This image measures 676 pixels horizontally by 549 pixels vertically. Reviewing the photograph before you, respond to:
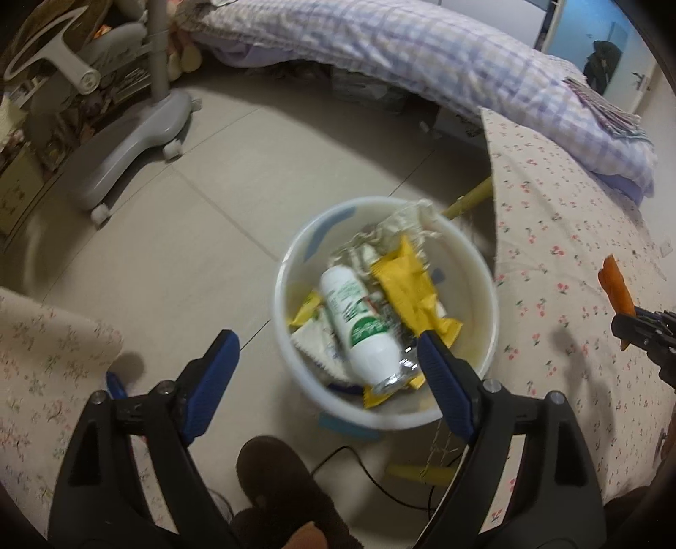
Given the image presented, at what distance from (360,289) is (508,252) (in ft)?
0.487

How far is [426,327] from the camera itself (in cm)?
20.7

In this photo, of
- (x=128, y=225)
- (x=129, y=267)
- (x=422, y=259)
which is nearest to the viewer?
(x=422, y=259)

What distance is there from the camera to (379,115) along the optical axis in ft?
2.607

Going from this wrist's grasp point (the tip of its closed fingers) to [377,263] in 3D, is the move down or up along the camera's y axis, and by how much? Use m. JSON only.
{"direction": "up", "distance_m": 0.037}

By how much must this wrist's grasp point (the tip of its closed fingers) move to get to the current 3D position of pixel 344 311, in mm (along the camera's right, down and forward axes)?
(13, 0, 67)

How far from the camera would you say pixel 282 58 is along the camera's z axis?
2.173 ft

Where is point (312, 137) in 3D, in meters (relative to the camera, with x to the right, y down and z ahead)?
(-0.046, -0.389, 0.718)

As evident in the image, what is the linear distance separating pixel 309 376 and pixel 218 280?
0.415 metres

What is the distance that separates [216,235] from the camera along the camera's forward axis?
1.817 feet

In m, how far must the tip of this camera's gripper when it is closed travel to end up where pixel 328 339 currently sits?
0.079

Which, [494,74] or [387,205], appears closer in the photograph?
[387,205]

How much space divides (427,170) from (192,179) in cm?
66.9

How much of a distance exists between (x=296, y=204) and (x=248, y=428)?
493mm

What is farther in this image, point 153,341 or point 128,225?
point 128,225

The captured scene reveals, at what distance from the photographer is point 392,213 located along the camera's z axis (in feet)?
0.731

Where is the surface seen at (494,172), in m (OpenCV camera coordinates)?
(0.202, -0.113, 0.254)

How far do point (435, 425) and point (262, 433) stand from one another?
0.324 meters

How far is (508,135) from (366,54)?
1.280ft

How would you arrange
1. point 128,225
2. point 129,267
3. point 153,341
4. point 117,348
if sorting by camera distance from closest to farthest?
point 117,348 < point 153,341 < point 129,267 < point 128,225

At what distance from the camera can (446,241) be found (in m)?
0.222

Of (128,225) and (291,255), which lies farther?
(128,225)

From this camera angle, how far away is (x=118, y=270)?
50.2 centimetres

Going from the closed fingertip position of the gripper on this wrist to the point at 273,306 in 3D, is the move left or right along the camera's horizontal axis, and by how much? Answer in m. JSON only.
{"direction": "left", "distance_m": 0.036}

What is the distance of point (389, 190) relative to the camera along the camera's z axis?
63.5cm

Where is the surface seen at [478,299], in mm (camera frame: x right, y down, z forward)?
(134, 30, 203)

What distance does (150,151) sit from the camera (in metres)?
0.691
